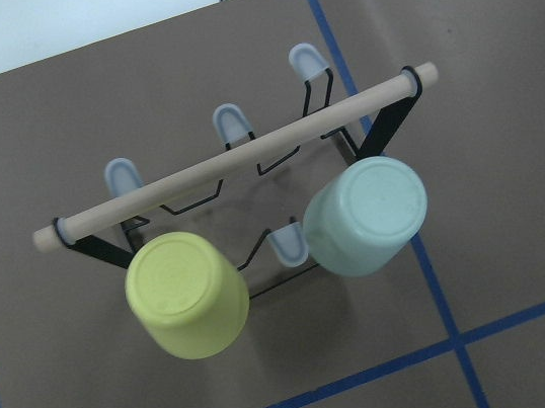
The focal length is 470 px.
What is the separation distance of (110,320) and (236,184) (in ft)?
0.557

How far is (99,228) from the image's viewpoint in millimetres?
269

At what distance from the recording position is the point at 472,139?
0.466 metres

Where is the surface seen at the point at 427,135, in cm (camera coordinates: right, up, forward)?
(15.2, 6.7, 46.6)

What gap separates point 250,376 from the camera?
411 mm

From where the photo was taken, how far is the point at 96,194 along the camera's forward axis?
44.8cm

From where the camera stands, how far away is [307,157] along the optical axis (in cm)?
45.9

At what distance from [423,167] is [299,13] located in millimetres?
206

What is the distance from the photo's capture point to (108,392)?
40.7 cm

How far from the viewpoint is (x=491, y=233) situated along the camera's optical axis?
0.444m

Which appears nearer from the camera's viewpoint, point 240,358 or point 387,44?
point 240,358

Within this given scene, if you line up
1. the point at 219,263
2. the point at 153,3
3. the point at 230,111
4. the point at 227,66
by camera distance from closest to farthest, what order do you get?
the point at 219,263
the point at 230,111
the point at 227,66
the point at 153,3

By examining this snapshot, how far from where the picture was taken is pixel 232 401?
1.333ft

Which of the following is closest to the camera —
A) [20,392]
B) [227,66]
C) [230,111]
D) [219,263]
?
[219,263]

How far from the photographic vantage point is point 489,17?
49.7 centimetres

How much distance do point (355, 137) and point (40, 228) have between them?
315 millimetres

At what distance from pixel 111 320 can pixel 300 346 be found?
0.563ft

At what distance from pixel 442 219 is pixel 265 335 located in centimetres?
19.7

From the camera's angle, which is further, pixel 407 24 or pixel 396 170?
pixel 407 24

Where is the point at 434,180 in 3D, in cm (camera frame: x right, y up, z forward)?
(15.5, 2.2, 45.5)

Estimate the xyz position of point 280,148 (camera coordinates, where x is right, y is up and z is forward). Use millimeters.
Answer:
(4, 32, 272)

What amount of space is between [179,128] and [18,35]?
0.295 meters

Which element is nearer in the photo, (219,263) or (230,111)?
(219,263)
